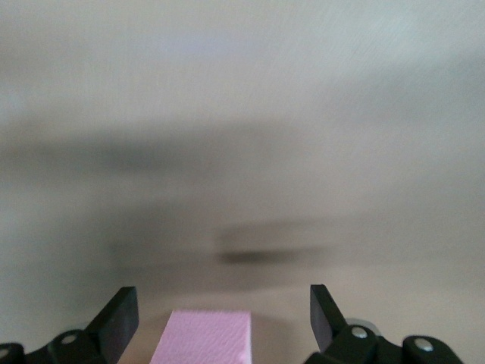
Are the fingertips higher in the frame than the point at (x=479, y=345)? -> yes
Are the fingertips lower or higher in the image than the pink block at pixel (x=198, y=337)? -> higher
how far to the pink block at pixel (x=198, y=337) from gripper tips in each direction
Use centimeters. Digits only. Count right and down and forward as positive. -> -2.0, +4.7, +2.6
